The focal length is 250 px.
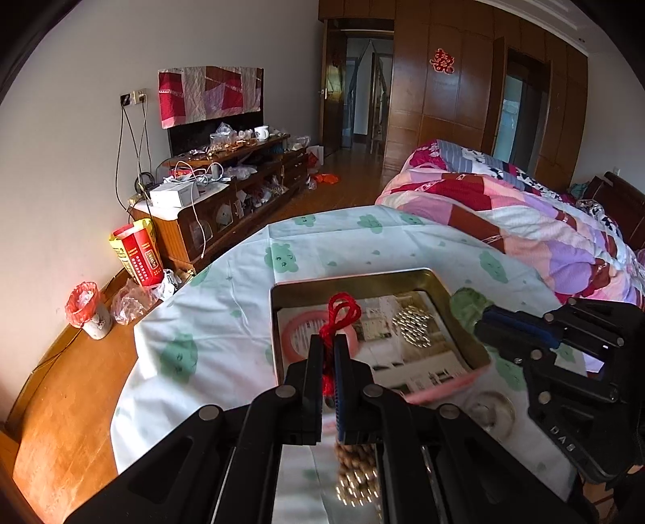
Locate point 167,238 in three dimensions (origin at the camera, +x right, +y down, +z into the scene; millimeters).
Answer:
(-803, -198, 1067)

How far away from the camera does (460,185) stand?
779 millimetres

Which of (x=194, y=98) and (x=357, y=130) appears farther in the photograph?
(x=357, y=130)

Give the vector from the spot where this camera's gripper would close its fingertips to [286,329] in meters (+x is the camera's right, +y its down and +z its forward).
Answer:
(-0.042, 0.021, 0.132)

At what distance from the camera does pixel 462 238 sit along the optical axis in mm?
421

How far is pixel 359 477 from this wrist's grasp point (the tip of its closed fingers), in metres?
0.12

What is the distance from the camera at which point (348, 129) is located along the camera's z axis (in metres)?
3.80

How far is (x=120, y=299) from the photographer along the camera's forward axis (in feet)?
2.90

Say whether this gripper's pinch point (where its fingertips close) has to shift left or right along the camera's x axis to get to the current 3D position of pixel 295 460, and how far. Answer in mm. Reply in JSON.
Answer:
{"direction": "left", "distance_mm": 24}

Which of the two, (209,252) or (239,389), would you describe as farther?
(209,252)

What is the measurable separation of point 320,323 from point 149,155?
142.3 centimetres

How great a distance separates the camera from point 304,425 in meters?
0.07

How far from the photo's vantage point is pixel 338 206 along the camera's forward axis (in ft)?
6.32

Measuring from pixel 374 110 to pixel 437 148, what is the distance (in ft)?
10.94

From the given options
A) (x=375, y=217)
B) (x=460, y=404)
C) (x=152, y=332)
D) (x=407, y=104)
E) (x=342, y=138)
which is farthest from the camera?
(x=342, y=138)

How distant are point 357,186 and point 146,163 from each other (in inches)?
75.18

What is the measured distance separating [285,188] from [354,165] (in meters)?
1.57

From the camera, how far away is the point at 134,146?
88.8 centimetres

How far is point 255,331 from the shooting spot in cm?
26.0

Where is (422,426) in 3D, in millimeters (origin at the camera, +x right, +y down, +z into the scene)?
(31, 47, 65)

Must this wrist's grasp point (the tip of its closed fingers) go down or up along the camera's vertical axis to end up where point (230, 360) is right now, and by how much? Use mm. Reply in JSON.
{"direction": "down", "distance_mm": 48}

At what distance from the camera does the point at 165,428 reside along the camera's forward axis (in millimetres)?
152

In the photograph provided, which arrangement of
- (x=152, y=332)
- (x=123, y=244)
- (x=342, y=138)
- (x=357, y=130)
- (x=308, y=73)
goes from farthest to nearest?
(x=357, y=130) → (x=342, y=138) → (x=308, y=73) → (x=123, y=244) → (x=152, y=332)

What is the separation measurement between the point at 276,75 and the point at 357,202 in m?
1.44

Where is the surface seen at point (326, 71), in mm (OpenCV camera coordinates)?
(20, -2584, 2314)

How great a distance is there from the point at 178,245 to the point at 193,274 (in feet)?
0.58

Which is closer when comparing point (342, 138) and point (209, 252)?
point (209, 252)
